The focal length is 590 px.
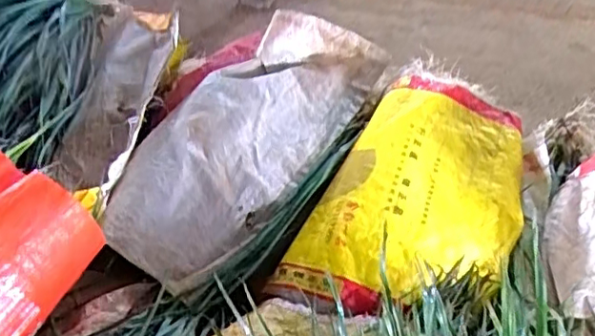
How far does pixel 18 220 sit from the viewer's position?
22.50 inches

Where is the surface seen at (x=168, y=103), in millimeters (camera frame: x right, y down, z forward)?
(-249, -124, 1137)

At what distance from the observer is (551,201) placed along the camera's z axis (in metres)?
0.88

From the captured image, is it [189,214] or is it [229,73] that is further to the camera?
[229,73]

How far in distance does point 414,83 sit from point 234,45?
452 mm

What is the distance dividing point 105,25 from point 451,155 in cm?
77.5

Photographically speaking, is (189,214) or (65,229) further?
(189,214)

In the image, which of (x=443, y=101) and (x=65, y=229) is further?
(x=443, y=101)

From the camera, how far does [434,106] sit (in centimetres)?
94.8

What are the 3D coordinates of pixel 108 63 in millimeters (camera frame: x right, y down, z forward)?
(-327, -180, 1018)

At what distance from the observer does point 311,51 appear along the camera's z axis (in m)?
1.16

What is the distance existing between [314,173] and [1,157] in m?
0.43

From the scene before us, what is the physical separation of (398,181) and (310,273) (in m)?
0.20

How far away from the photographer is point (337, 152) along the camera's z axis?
926 millimetres

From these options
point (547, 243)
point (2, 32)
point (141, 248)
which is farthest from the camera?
point (2, 32)

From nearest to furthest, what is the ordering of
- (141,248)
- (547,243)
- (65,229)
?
1. (65,229)
2. (141,248)
3. (547,243)

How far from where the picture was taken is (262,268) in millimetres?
780

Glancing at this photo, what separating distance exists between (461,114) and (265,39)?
399 millimetres

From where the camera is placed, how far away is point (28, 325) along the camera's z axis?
0.58 metres

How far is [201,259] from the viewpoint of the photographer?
777 millimetres

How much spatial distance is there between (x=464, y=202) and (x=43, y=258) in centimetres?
54.9

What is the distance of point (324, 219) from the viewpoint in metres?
0.80

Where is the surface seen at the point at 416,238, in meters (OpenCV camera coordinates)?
(0.158, 0.093, 0.786)
